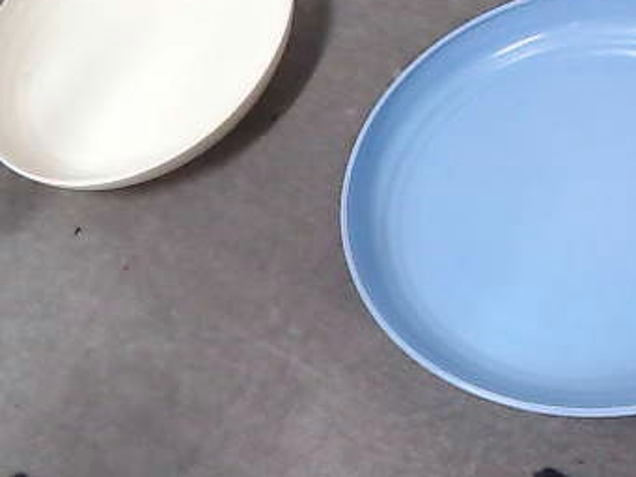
Input: Is the white plate seen at <135, 36> more distant from the camera than 0.31 m?
Output: yes
Input: Distance of the blue plate seen at <605, 192> relative to the point at <582, 153> in m? No need to be exact. Tell me briefly.
Output: Roughly 0.02 m.
Input: How far is the point at <392, 41> from where the picture was taken in m? No need to be exact. Tell me briefly.
Output: 0.44 m.
